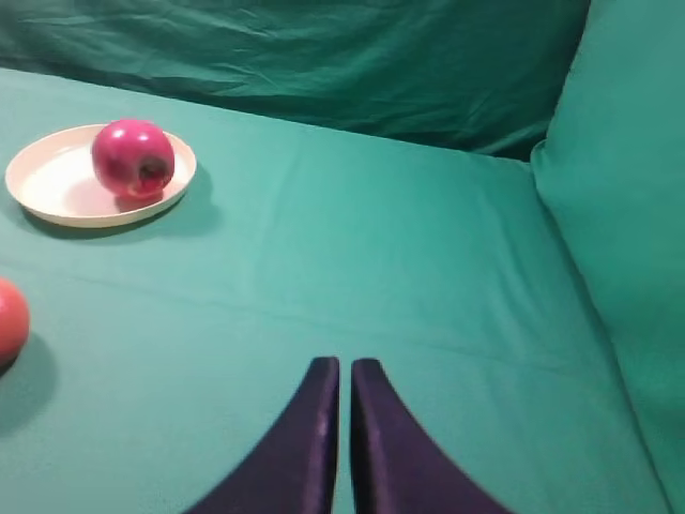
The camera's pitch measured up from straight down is 49 deg.
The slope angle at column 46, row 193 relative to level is 3 deg.
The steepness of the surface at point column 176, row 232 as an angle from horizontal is 0 deg.
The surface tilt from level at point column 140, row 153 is 63 deg.
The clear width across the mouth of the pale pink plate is 17.3 centimetres.
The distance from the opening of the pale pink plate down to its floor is 1.8 centimetres.
